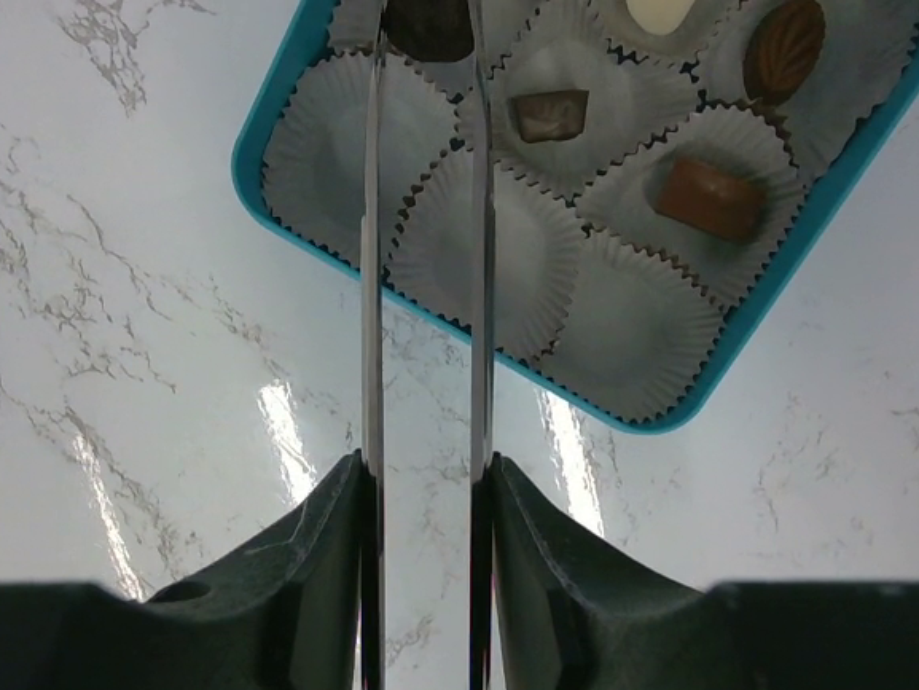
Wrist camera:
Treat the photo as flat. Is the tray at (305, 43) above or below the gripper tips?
In the photo, the tray at (305, 43) is above the gripper tips.
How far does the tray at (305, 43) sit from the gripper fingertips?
Distance from the fingertips to the tray: 16.3 cm.
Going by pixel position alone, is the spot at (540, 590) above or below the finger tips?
The spot at (540, 590) appears below the finger tips in the picture.
